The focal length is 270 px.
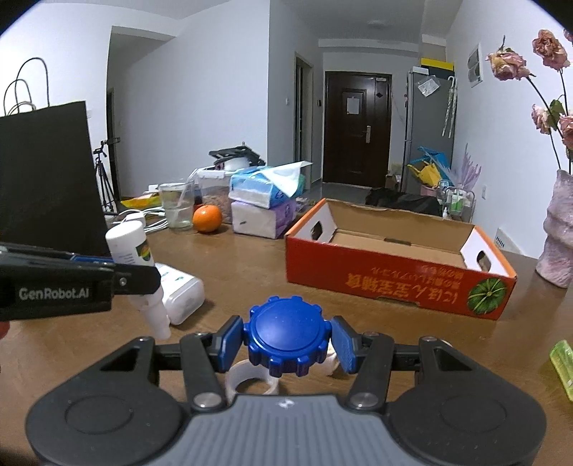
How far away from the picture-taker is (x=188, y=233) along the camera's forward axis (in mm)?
550

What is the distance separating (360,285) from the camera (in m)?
0.341

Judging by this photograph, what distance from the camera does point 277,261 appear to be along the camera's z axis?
1.436 ft

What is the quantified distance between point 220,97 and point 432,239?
289.3 cm

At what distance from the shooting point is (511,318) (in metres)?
0.282

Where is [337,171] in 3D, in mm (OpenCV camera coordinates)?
(916, -1583, 4596)

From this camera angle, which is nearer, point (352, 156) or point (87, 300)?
point (87, 300)

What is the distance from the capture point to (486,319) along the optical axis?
0.289 metres

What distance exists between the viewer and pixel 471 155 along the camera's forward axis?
1.700 metres

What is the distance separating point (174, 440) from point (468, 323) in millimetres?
364

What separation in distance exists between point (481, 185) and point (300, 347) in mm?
2025

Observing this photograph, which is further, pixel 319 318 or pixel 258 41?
pixel 258 41

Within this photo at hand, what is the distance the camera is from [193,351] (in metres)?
0.083

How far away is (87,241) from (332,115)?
466.0cm

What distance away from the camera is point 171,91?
2.673 m

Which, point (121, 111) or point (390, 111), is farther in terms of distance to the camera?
point (390, 111)

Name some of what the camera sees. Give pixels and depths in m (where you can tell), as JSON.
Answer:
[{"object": "blue ridged cap", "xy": [288, 335], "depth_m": 0.129}, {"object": "clear plastic case", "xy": [179, 290]}, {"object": "black paper bag", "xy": [47, 179]}, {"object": "tape ring", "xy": [251, 380]}, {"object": "open orange cardboard box", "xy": [394, 265], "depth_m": 0.310}]

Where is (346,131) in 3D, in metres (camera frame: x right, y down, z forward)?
(1.030, -2.227, 4.218)
